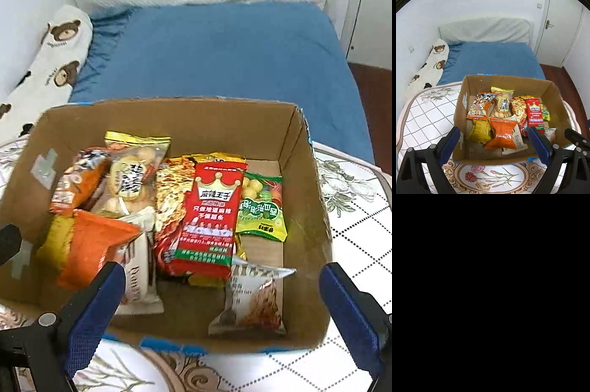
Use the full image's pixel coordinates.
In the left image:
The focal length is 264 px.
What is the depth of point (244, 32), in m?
1.12
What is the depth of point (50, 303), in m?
0.29
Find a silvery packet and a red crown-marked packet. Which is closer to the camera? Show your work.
Silvery packet: pixel (253, 298), depth ≈ 26.1 cm
Red crown-marked packet: pixel (212, 218), depth ≈ 30.2 cm
Depths: 26.1 < 30.2
Closer to the camera: silvery packet
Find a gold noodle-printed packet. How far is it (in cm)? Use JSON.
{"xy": [172, 193], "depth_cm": 32.9}
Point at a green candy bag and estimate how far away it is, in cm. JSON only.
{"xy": [263, 210], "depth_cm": 31.9}
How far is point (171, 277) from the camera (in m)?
0.31
